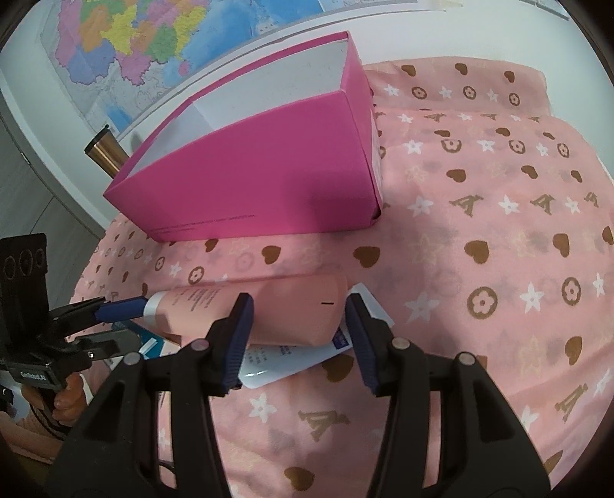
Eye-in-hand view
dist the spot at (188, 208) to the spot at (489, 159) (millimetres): 277
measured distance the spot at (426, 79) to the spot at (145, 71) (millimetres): 525
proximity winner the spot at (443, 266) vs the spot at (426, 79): spot at (443, 266)
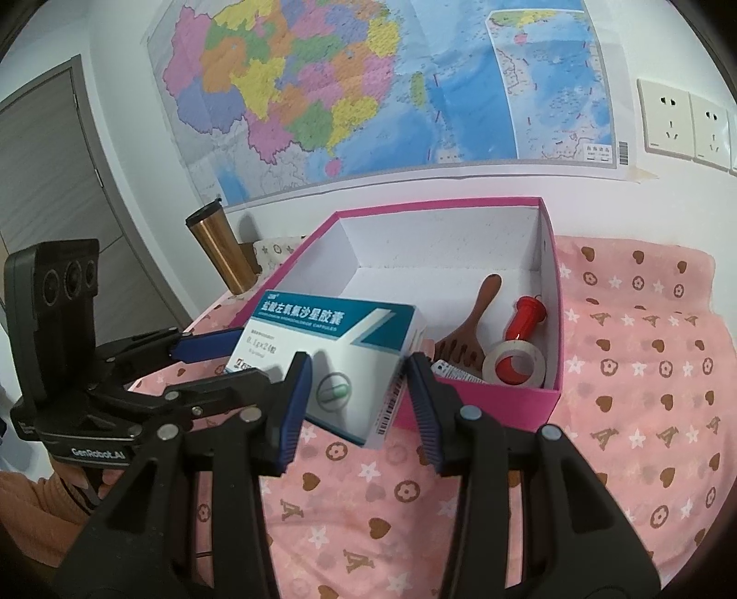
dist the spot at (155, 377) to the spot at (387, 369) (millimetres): 491
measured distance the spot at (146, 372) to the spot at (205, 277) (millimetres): 1022
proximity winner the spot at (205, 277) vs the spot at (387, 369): spot at (387, 369)
